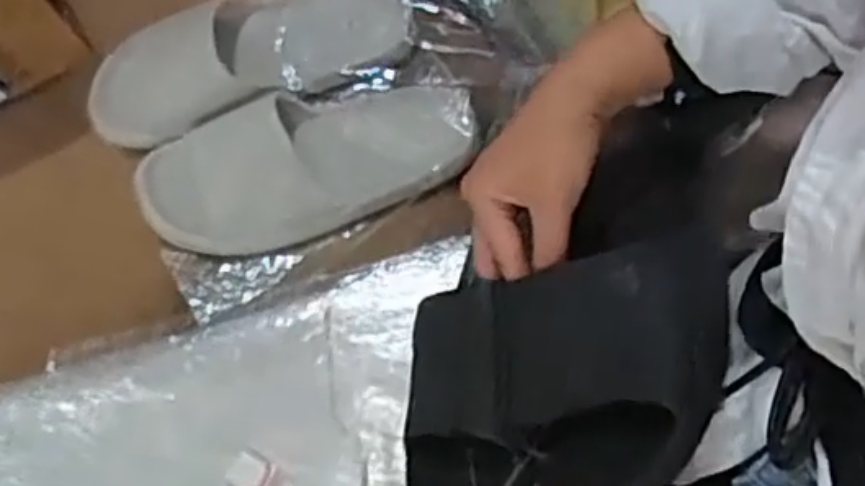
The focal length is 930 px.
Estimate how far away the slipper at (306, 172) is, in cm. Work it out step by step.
Opposite edges: (142, 215), (472, 105)
Physical size across the view ≈ 26.7 cm
Size in the image = sqrt((472 - 142)^2 + (215 - 105)^2) = 348 px
Depth = focal length * physical size / size in the image = 930 * 26.7 / 348 = 71.4 cm
